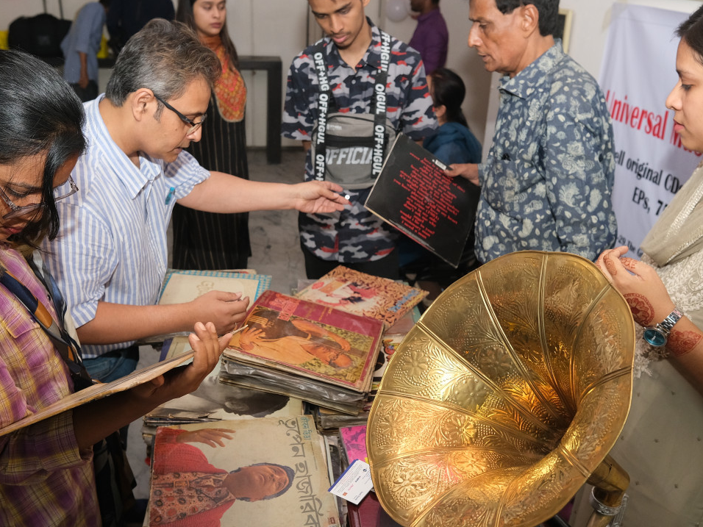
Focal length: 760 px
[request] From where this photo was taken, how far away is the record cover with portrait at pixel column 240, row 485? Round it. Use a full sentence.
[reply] Along the camera's viewing axis, the record cover with portrait at pixel column 240, row 485 is 143 centimetres out.
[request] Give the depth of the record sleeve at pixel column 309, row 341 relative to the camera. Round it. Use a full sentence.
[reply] From where the picture was taken, the record sleeve at pixel column 309, row 341 is about 160 centimetres away.
